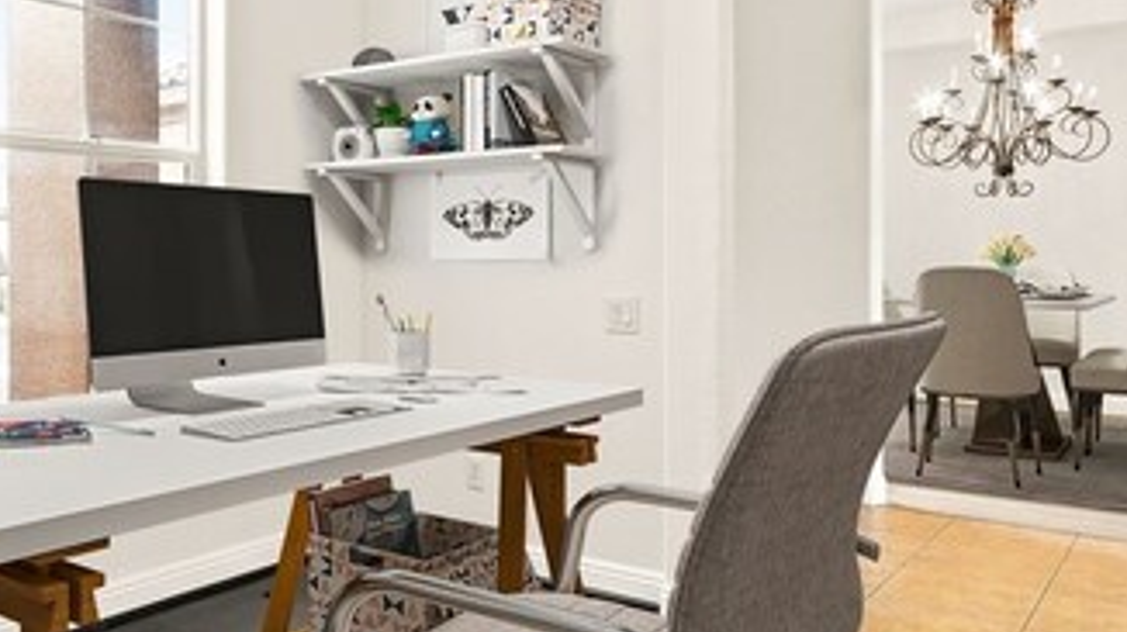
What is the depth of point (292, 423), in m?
1.799
